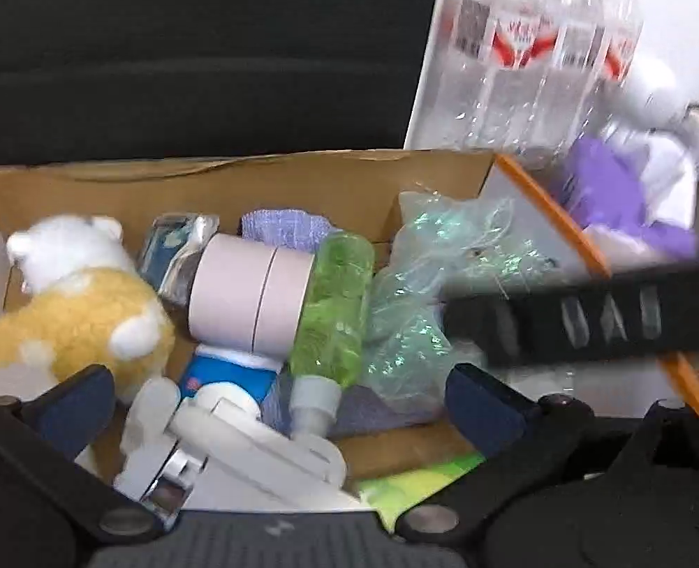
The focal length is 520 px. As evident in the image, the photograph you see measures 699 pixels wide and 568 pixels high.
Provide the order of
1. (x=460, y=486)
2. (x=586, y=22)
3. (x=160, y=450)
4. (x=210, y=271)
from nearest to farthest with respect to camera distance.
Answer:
(x=460, y=486) < (x=160, y=450) < (x=210, y=271) < (x=586, y=22)

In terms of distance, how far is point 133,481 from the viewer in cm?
15.9

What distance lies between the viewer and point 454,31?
38.7 centimetres

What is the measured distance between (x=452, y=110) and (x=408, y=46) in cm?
17.4

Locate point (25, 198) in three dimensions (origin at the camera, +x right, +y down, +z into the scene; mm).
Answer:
(-179, -46, 248)

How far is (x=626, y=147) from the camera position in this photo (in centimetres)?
37.7

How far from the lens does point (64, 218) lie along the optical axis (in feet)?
0.825

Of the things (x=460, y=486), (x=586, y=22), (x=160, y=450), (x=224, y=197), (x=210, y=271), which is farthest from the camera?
(x=586, y=22)

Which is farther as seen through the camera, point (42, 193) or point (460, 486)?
point (42, 193)

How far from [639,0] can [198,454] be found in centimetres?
58.3

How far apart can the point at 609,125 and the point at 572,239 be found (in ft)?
1.009

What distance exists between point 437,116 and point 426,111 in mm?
12

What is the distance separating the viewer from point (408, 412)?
25.3 centimetres

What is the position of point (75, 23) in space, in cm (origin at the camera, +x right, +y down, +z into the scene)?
(-13.2, -12.8, 20.8)

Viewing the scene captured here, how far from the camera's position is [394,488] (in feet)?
0.684

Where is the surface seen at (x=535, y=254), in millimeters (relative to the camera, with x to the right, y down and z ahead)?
(101, -14, 269)

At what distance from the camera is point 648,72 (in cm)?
44.8

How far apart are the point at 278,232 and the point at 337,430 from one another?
0.124m

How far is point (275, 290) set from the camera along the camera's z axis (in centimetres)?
23.6

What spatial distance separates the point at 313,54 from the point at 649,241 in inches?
9.61

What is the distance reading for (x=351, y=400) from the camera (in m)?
0.252

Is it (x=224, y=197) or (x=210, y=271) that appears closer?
(x=210, y=271)

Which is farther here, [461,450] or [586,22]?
[586,22]
